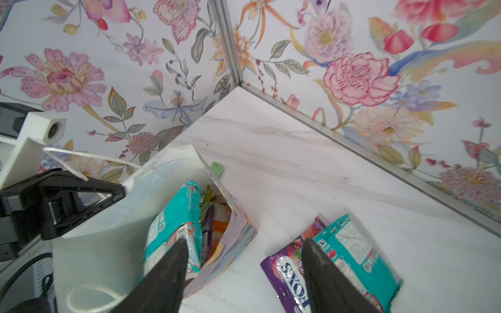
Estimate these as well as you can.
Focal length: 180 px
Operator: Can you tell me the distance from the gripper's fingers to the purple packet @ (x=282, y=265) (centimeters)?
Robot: 32.8
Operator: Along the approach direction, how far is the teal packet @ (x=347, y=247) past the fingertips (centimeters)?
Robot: 16.1
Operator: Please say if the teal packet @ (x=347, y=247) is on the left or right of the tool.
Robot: right
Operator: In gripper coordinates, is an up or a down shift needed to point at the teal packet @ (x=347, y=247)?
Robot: down
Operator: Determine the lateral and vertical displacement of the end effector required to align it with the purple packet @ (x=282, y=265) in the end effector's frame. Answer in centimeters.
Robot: right 8.2 / down 27.7
